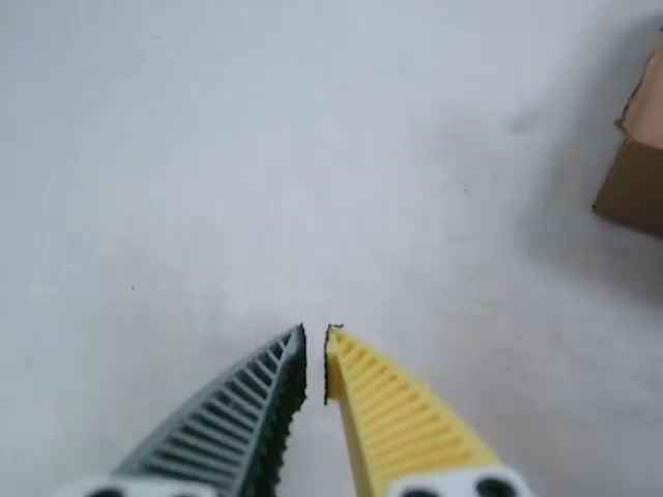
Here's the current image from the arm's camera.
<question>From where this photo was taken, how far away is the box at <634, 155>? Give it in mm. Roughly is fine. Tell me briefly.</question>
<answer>About 154 mm.</answer>
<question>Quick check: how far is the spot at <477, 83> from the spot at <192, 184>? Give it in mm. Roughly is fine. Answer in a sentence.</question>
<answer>They're about 154 mm apart.</answer>
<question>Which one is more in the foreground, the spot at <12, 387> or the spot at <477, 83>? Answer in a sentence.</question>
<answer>The spot at <12, 387> is closer.</answer>
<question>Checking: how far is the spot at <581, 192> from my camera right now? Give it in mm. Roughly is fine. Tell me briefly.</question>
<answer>198 mm.</answer>
